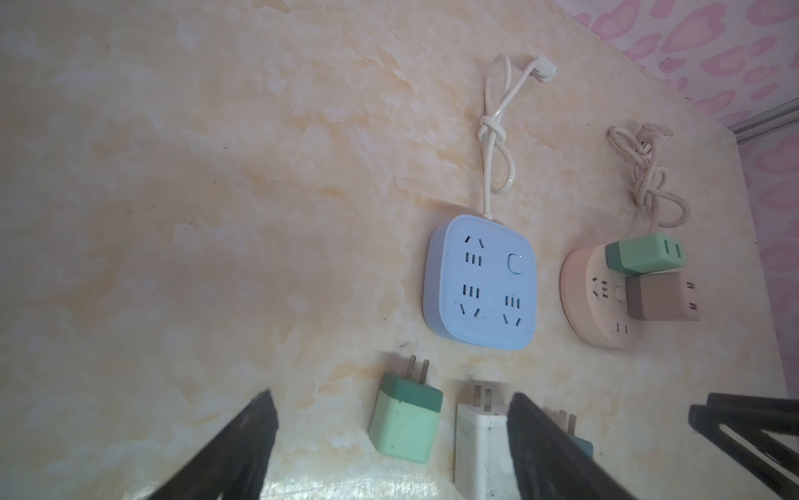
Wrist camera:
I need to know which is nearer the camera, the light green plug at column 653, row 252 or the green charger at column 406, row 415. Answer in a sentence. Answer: Of the two, the light green plug at column 653, row 252 and the green charger at column 406, row 415, the one nearest the camera is the green charger.
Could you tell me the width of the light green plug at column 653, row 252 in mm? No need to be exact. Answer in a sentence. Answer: The true width of the light green plug at column 653, row 252 is 34 mm.
